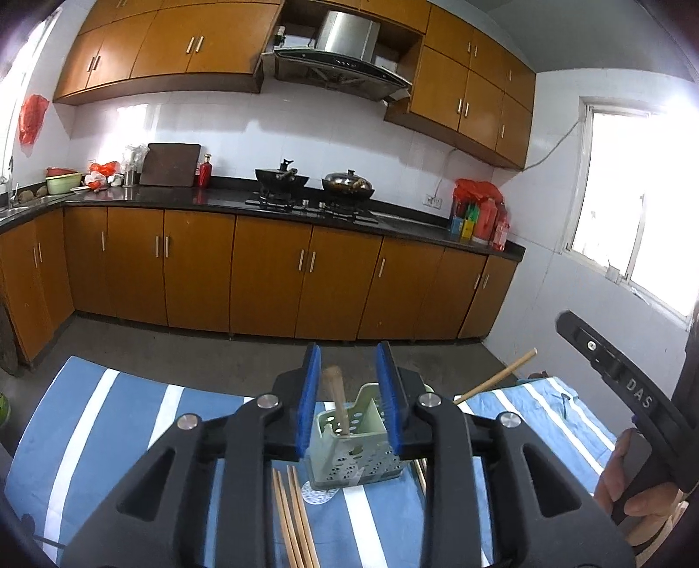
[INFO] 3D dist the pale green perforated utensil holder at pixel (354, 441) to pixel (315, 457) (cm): 8
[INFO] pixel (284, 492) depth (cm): 24
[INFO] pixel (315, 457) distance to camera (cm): 26
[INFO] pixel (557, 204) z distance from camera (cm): 138
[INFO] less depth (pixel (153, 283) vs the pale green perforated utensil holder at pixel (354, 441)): pale green perforated utensil holder at pixel (354, 441)
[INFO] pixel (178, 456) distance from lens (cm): 5
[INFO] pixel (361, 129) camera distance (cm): 160
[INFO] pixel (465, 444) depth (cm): 6
